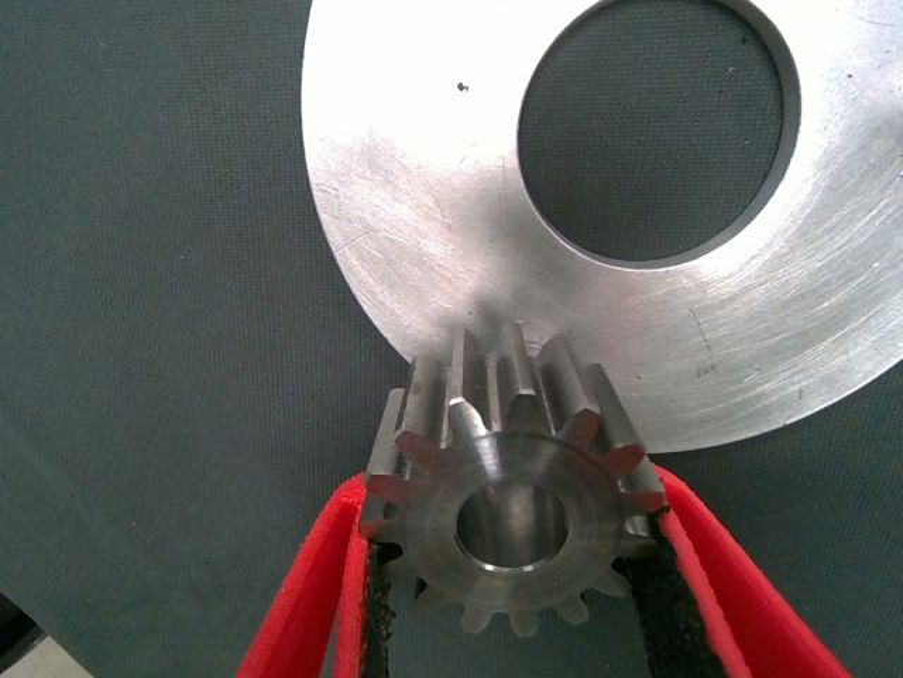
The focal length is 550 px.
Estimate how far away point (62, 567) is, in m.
0.166
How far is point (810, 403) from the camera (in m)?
0.114
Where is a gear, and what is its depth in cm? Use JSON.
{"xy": [512, 483], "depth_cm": 7.4}
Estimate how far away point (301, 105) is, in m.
0.110
